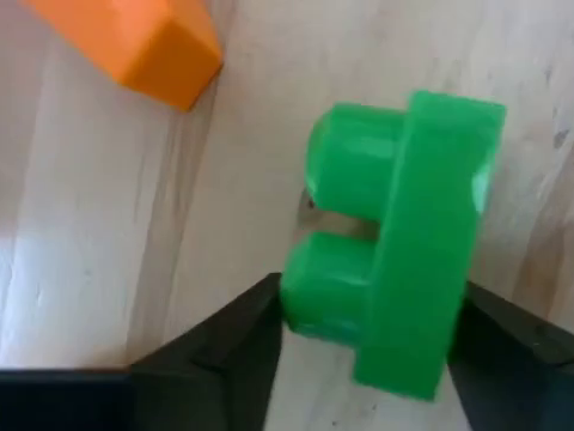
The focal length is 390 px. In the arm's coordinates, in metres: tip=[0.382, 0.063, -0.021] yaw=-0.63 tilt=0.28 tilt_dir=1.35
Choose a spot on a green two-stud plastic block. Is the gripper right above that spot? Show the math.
Green two-stud plastic block: at (401, 240)
Where the gripper would land: (361, 286)
Error right in the image ≈ 0.008 m
Error up in the image ≈ 0.019 m
Image right, in the arm's axes = (cos(yaw), sin(yaw)) = (cos(-0.63), sin(-0.63)) = (0.808, -0.589)
Image up, in the arm's axes = (-sin(yaw), cos(yaw)) = (0.589, 0.808)
Move = error right × image right + error up × image up = 0.008 × (0.808, -0.589) + 0.019 × (0.589, 0.808) = (0.018, 0.011) m
New position = tip + move = (0.382, 0.063) + (0.018, 0.011) = (0.400, 0.074) m
Distance to move = √(0.018² + 0.011²) = 0.021 m
Lined up (within 0.02 m)? 0.021 ≥ 0.02, so no
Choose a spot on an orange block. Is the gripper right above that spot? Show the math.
Orange block: at (130, 43)
Where the gripper would land: (361, 286)
Error right in the image ≈ -0.048 m
Error up in the image ≈ 0.059 m
Image right, in the arm's axes = (cos(yaw), sin(yaw)) = (cos(-0.63), sin(-0.63)) = (0.808, -0.589)
Image up, in the arm's axes = (-sin(yaw), cos(yaw)) = (0.589, 0.808)
Move = error right × image right + error up × image up = -0.048 × (0.808, -0.589) + 0.059 × (0.589, 0.808) = (-0.004, 0.076) m
New position = tip + move = (0.382, 0.063) + (-0.004, 0.076) = (0.378, 0.139) m
Distance to move = √((-0.004)² + 0.076²) = 0.076 m
Lined up (within 0.02 m)? 0.076 ≥ 0.02, so no
